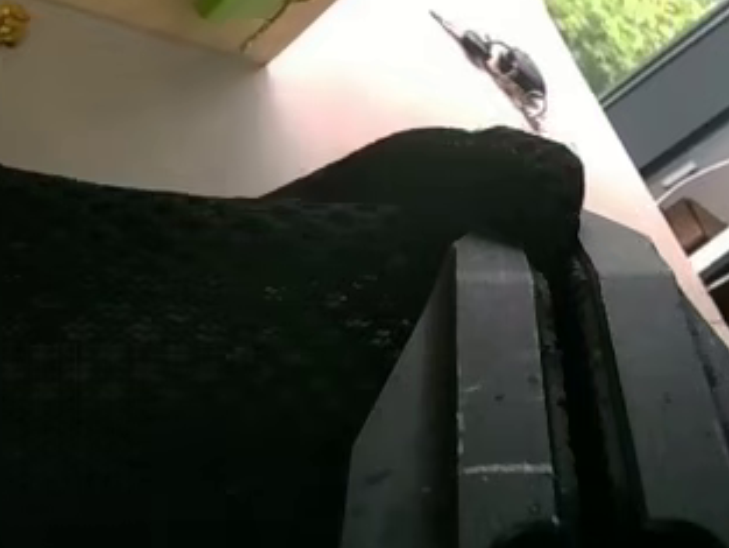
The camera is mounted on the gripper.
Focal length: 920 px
In camera coordinates, the black fabric at column 57, row 378 has a depth of 10.6 cm.
The distance between the lens and the spot at column 292, row 31 is 36.7 cm.
As the crow flies, the spot at column 597, row 383 to the black fabric at column 57, row 378 is 6.2 cm.
The distance from the camera to the spot at column 597, row 383 is 7.2 cm.
Relative to the camera, the spot at column 623, row 374 sits at a depth of 7.0 cm.
The distance from the spot at column 623, row 374 to the spot at column 602, row 367 is 0.3 cm.
